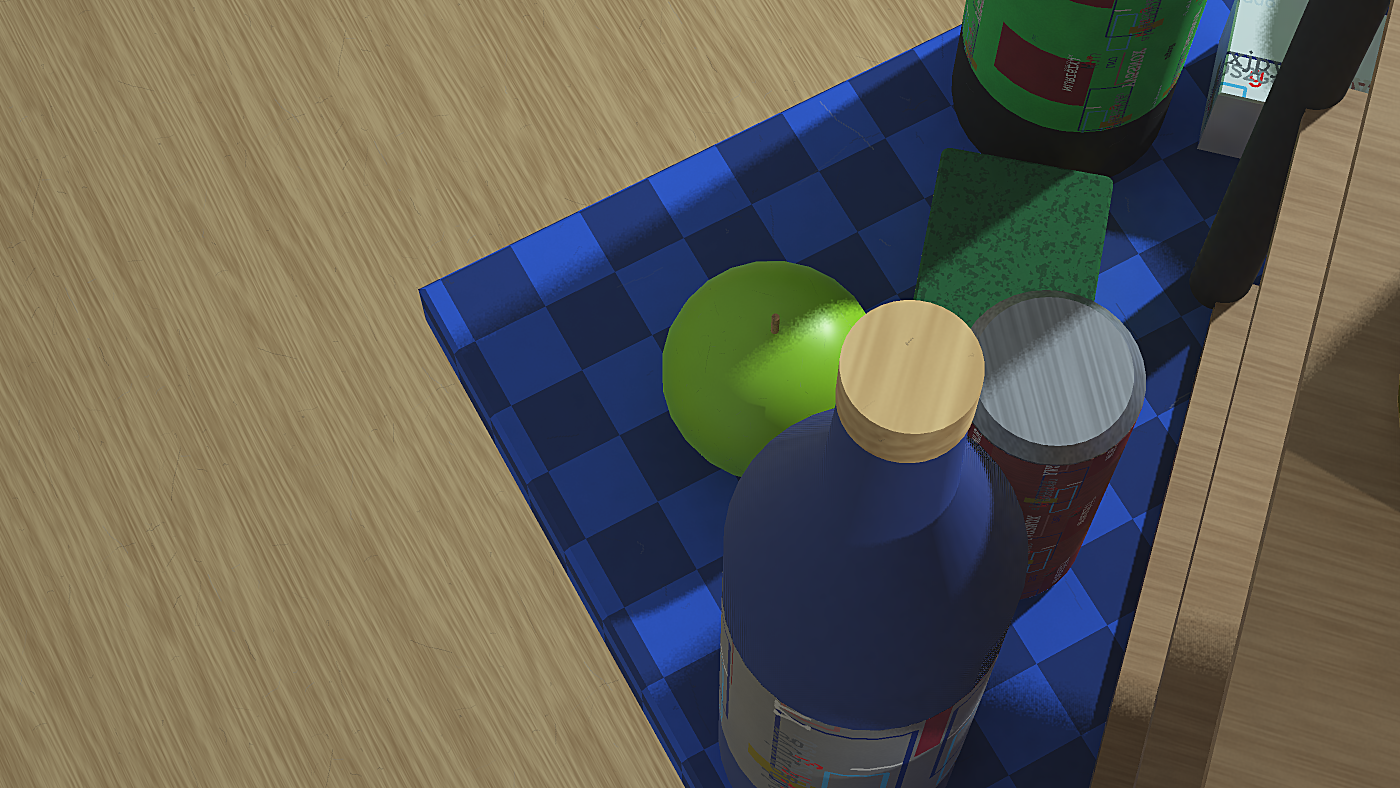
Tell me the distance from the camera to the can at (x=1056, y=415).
The z-distance from the camera to the can at (x=1056, y=415) is 0.690 m.

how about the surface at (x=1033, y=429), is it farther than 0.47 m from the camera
yep

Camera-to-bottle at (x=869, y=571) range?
The distance from the camera to the bottle at (x=869, y=571) is 0.576 m.

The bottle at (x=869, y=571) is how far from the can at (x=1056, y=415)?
The distance separating the can at (x=1056, y=415) and the bottle at (x=869, y=571) is roughly 0.133 m.

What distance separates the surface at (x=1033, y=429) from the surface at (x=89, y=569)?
Measured in 3D, the distance from the surface at (x=1033, y=429) to the surface at (x=89, y=569) is 1.123 m.

